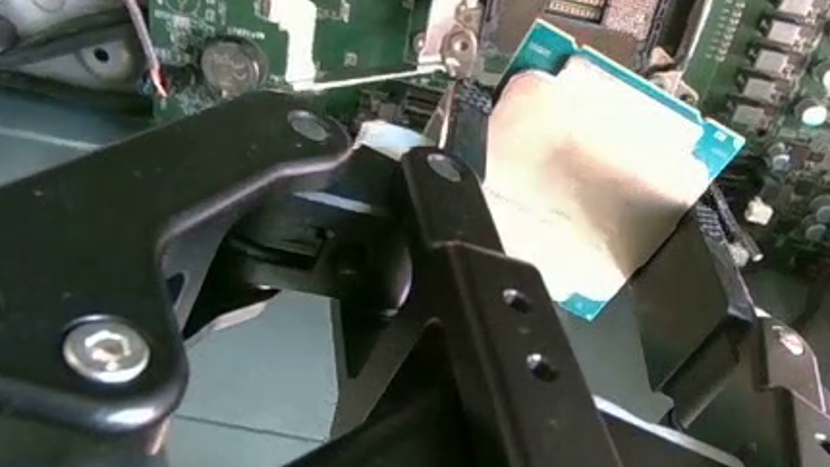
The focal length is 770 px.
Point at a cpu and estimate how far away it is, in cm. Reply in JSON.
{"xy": [610, 149], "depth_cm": 14.5}
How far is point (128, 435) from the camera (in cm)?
6.0
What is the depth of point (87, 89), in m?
0.297
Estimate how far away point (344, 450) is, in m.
0.069
